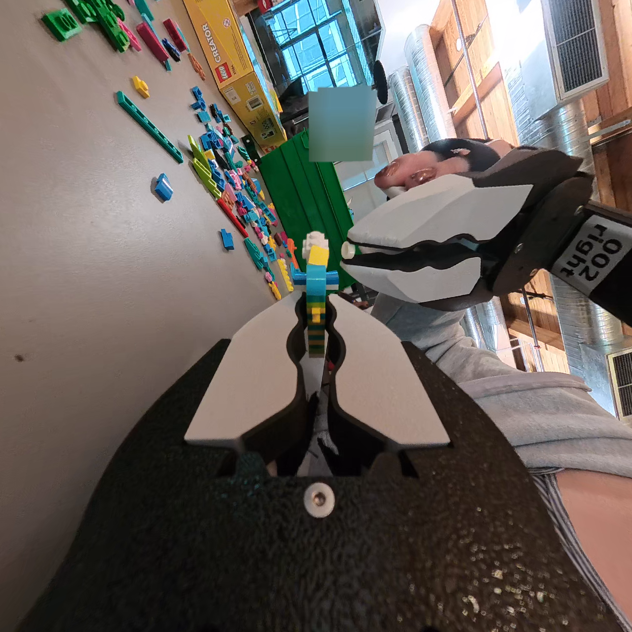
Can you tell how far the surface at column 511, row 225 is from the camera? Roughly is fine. Around 15 cm.
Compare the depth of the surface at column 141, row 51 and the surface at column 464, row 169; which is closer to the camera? The surface at column 464, row 169.
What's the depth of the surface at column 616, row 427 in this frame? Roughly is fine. Around 24 cm.
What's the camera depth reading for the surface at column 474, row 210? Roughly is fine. Around 12 cm.
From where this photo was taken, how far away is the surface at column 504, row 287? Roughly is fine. Around 17 cm.
